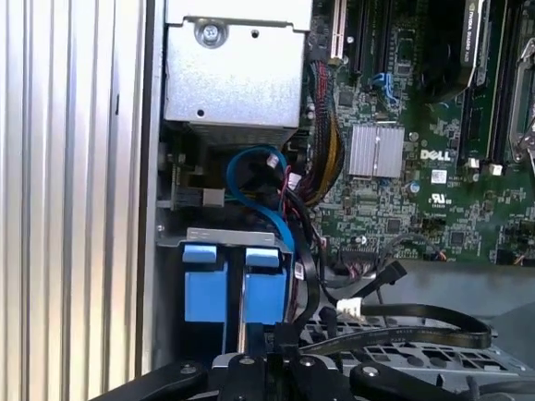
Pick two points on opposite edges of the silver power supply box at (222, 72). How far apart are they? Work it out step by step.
Real size ≈ 6.2 cm
Opposite edges: (166, 72), (302, 72)
Apparent size = 302 - 166 = 136 px
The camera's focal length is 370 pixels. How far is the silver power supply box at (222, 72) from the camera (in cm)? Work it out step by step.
Depth = focal length · real size / apparent size = 370 · 6.2 / 136 = 16.9 cm
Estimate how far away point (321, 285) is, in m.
0.32
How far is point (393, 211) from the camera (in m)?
0.32
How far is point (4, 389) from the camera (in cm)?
35.3
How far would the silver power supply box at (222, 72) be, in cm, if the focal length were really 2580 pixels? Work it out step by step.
Depth = focal length · real size / apparent size = 2580 · 6.2 / 136 = 117.6 cm
